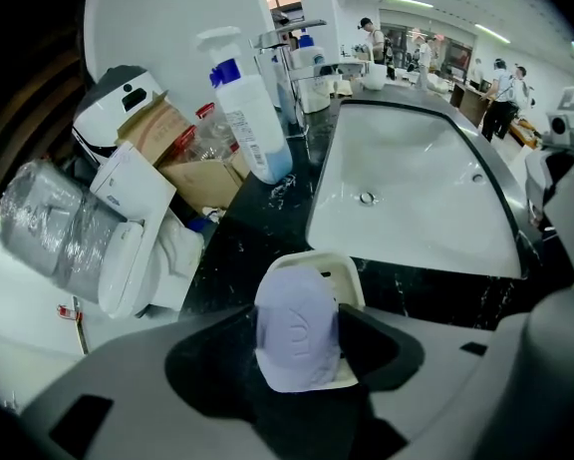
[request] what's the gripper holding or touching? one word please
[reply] soap
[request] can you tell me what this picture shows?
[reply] It's a wide-angle view of a white sink set in a dark counter, with bottles by the faucet, boxes and a water jug off to the left, and a few people in the background.
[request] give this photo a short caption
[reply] A robot gripper at work beside a sink on a black countertop.
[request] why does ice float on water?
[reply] Ice is less dense than liquid water because its molecules spread out into an open crystal structure when it freezes.
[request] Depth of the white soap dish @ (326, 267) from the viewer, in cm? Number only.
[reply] 11.9
